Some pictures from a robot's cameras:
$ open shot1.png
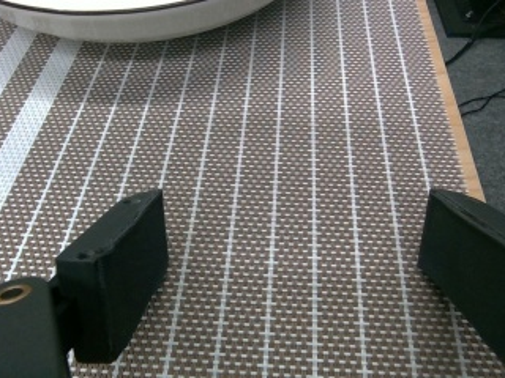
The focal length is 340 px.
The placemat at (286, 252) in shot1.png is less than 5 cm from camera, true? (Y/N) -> N
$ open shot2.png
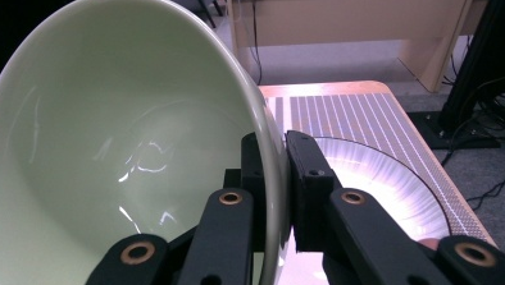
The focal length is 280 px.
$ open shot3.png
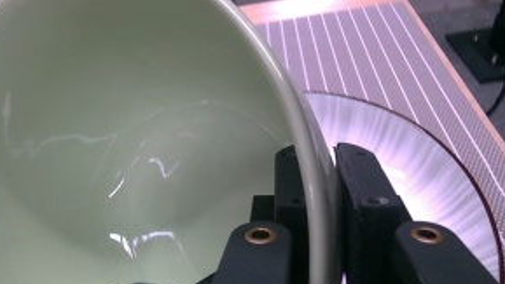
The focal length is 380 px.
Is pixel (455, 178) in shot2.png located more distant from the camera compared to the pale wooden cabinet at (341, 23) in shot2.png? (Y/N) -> N
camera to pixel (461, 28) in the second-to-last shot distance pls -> Approximately 142.3 cm
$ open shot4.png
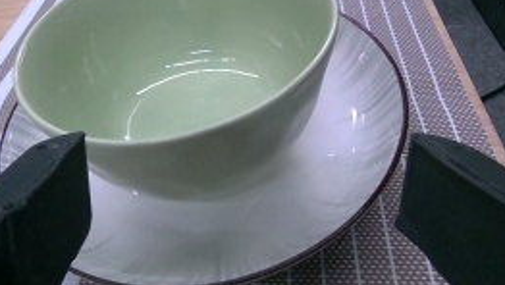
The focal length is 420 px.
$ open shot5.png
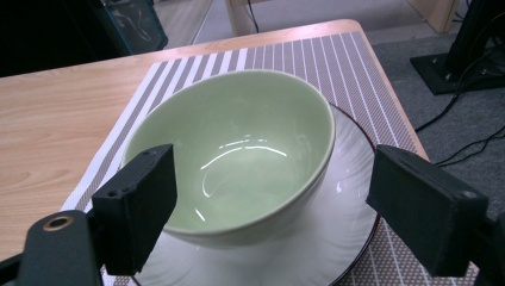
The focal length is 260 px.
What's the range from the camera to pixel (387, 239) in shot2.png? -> Approximately 5.5 cm
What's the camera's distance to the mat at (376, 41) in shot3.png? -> Approximately 30.3 cm
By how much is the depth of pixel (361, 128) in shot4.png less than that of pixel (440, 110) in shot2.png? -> 129.9 cm
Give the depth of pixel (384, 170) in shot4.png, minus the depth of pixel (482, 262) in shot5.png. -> 9.6 cm
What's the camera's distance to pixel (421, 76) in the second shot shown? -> Approximately 175.2 cm
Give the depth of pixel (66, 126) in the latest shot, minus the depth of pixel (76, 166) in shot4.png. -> 24.4 cm
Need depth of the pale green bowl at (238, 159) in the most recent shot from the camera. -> Approximately 20.5 cm
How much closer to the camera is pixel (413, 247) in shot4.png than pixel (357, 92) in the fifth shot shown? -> 9.0 cm
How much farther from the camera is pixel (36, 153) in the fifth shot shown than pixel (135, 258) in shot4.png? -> 14.1 cm
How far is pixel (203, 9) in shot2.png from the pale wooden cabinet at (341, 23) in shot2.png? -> Approximately 204.1 cm
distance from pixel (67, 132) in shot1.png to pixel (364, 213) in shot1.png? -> Approximately 11.1 cm
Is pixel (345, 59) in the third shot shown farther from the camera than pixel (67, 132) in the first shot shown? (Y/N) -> Y
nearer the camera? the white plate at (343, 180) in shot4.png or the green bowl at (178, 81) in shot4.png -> The white plate
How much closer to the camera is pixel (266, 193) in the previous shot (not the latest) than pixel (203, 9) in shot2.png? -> 283.5 cm
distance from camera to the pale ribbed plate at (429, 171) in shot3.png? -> Approximately 17.9 cm
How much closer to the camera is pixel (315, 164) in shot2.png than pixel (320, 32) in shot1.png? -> 7.5 cm
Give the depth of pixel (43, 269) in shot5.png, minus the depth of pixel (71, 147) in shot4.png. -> -3.5 cm
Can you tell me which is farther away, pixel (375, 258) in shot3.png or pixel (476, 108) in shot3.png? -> Pixel (476, 108) in shot3.png
